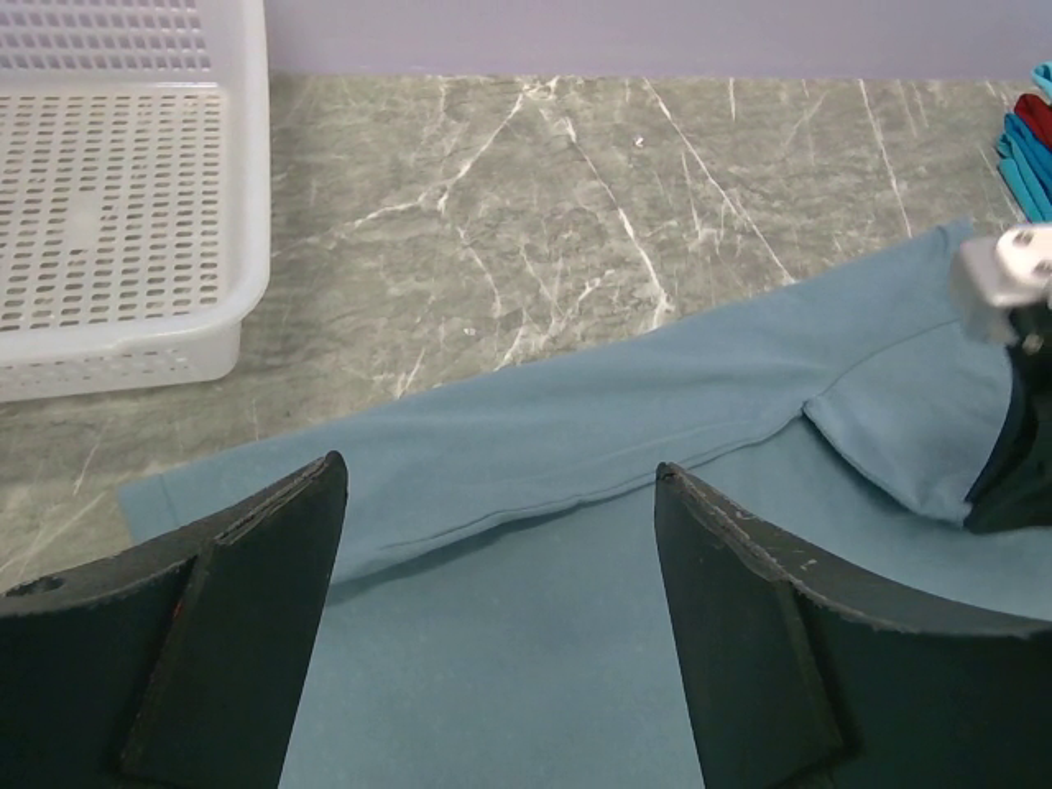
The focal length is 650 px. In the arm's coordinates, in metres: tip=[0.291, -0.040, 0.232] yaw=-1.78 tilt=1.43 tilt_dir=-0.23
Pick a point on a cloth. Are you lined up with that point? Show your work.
Cloth: at (495, 650)
Where the gripper would land if lowered straight down: (452, 649)
Offset right in the image ≈ 0.022 m
Offset up in the image ≈ 0.001 m
Image right, in the arm's axes = (cos(yaw), sin(yaw)) = (cos(-1.78), sin(-1.78)) = (-0.208, -0.978)
Image up, in the arm's axes = (-sin(yaw), cos(yaw)) = (0.978, -0.208)
Move = offset right × image right + offset up × image up = 0.022 × (-0.208, -0.978) + 0.001 × (0.978, -0.208) = (-0.004, -0.022) m
Goal = tip + move = (0.291, -0.040) + (-0.004, -0.022) = (0.287, -0.062) m
Distance to move = √((-0.004)² + (-0.022)²) = 0.022 m
Lined up (within 0.02 m)? 0.022 ≥ 0.02, so no
